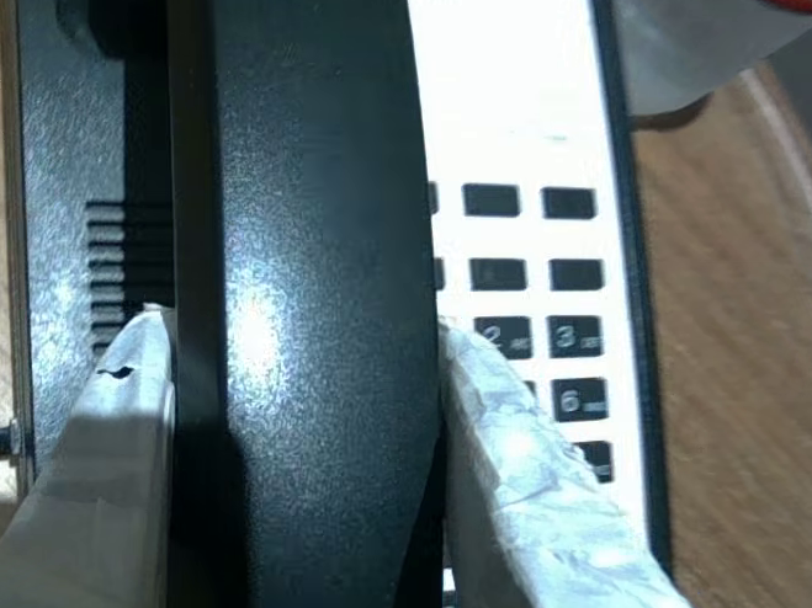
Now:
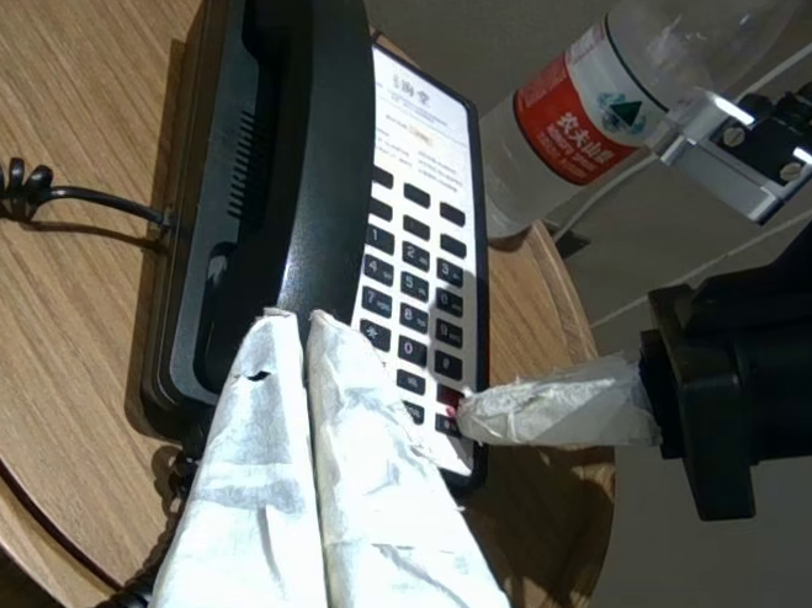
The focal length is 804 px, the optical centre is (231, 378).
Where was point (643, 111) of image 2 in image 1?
out of view
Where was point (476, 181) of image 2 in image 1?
[612, 93]
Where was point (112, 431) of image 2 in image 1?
out of view
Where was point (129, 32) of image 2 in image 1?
out of view
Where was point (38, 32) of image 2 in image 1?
out of view
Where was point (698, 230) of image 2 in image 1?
out of view
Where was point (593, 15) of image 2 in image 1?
out of view
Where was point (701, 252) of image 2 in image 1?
out of view
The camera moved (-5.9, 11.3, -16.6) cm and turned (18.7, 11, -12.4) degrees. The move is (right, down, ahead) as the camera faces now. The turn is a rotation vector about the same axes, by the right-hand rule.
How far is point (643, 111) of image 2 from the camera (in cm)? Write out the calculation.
In image 1: out of view, so can't triangulate
Estimated depth: about 38.0 cm
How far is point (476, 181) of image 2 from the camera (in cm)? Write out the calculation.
In image 1: (612, 93)
Lens distortion: small
Corrected for the turn = (612, 93) rotated by (-18.7, -11, 12.4) degrees = (444, 437)
Shift in y = 437 - 181 = 256 px
Pixels from centre = 437 - 378 = 59 px
Depth = (focal length * move down - pixels from centre * move ahead) / shift = (804 * 11.3 - 59 * (-16.6)) / 256 = (9085.2 - (-979.4)) / 256 = 10064.6 / 256 = 39.3 cm
